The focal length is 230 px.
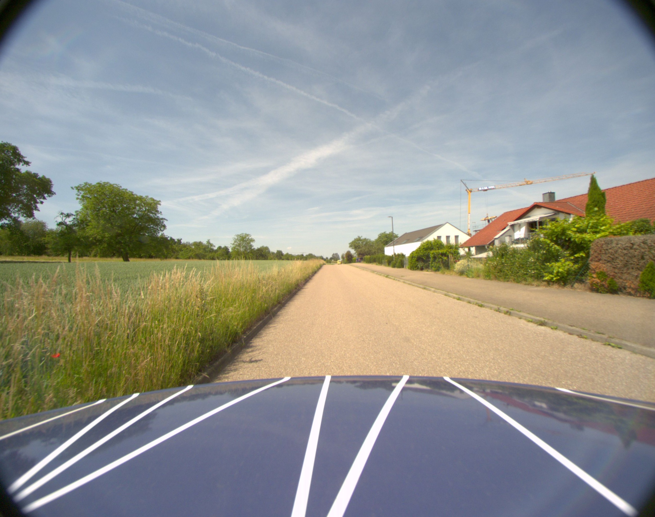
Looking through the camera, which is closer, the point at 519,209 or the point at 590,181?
the point at 590,181

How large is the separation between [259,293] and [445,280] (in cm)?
1110

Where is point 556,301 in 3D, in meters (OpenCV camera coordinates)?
(6.68, 1.18, 6.74)

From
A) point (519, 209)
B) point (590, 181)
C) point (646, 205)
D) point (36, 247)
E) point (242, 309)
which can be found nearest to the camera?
point (242, 309)

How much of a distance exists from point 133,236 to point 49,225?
6589 centimetres

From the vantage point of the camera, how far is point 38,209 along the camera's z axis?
41476 mm

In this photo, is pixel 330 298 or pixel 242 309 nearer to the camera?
pixel 242 309

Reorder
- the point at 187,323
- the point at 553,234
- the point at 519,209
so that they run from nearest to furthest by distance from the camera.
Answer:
the point at 187,323, the point at 553,234, the point at 519,209

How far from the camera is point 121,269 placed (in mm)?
13673

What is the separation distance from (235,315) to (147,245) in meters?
52.1

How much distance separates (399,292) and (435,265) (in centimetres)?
919

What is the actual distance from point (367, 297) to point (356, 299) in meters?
0.65

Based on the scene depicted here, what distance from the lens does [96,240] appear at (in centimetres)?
4176

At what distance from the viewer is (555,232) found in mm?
8236

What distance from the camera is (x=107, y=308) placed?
461cm

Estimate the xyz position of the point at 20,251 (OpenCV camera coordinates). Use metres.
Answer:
(-93.68, -3.04, 69.93)

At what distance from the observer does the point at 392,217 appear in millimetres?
27568

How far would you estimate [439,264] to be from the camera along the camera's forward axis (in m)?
17.5

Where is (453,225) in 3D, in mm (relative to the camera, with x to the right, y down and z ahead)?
(19822, -5697, 36480)

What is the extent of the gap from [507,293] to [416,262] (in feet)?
41.4

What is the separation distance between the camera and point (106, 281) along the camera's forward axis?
347 inches

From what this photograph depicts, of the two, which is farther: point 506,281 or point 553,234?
point 506,281

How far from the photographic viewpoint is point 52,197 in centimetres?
4252
